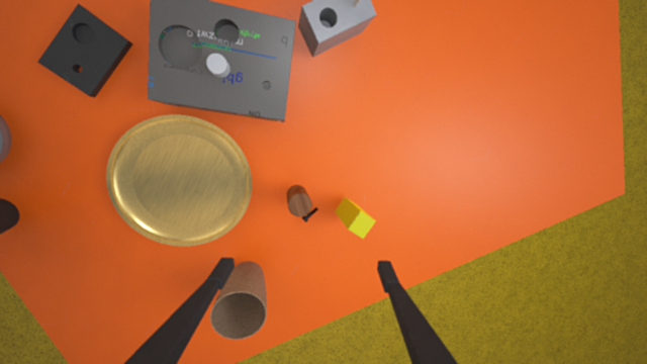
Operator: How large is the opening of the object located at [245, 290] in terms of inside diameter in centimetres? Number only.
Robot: 5.1
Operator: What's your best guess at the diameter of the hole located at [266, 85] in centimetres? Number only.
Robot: 0.9
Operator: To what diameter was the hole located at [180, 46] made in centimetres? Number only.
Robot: 3.6
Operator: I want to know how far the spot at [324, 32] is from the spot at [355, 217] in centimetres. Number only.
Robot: 18.6
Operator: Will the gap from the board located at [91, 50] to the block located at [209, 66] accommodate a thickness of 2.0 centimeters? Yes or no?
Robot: yes
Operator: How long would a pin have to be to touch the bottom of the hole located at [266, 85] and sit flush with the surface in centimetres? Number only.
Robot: 0.4
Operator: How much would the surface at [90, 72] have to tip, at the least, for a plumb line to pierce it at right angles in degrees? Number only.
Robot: 0
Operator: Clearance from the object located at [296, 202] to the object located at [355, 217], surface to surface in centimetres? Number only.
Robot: 4.1
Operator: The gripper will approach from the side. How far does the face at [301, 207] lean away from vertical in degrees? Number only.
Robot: 90
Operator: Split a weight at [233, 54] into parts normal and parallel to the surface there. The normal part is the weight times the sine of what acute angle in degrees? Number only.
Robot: 90
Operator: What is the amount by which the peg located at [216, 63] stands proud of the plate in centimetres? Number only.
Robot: 1.5
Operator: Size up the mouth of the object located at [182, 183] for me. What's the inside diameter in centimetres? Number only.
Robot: 13.9
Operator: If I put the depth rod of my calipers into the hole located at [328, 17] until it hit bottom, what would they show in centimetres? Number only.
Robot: 2.8
